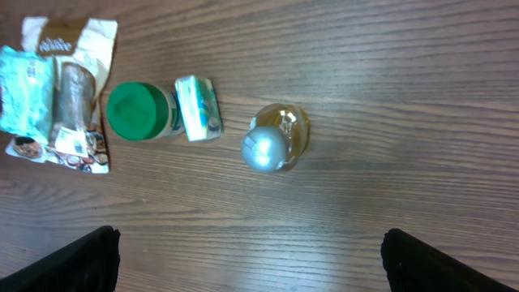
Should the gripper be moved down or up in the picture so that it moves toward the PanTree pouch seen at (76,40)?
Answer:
up
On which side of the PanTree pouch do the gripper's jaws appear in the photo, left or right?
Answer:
right
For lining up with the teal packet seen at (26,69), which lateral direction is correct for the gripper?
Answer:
left
